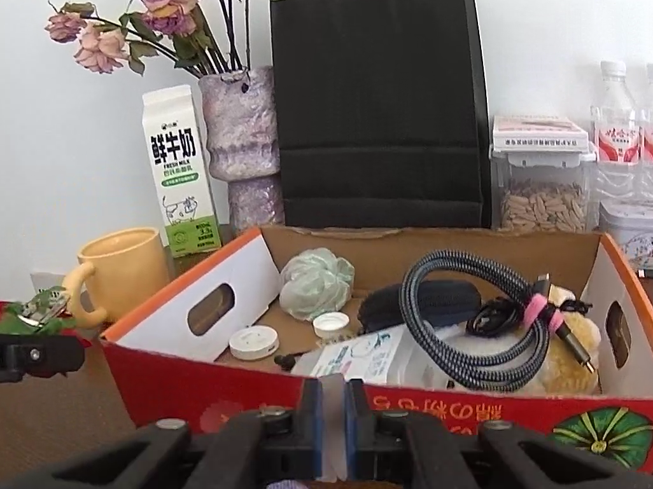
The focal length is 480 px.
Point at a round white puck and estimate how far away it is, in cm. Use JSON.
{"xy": [254, 341], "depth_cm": 37.9}
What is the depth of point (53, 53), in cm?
84.2
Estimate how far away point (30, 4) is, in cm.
81.6
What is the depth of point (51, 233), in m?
1.071
